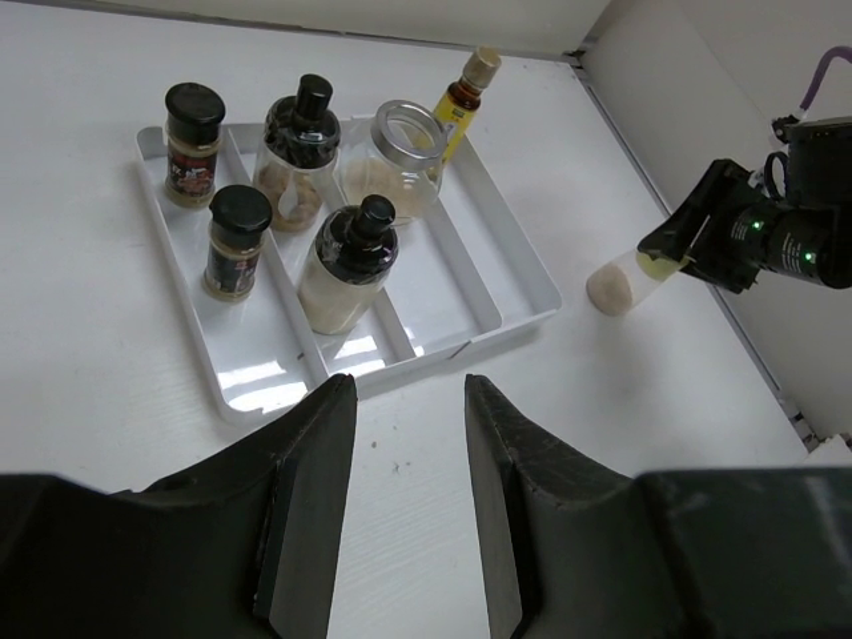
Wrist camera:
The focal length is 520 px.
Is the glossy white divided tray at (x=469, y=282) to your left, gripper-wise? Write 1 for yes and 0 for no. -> 0
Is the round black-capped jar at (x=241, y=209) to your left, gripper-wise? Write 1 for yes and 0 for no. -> 1
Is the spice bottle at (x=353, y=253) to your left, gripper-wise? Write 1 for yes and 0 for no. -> 1
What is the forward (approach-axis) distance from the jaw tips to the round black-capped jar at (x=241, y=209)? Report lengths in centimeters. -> 20.3cm
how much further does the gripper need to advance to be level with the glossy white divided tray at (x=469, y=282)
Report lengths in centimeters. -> 28.9cm
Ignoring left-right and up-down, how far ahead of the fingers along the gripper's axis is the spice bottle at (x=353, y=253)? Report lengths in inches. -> 7.5in
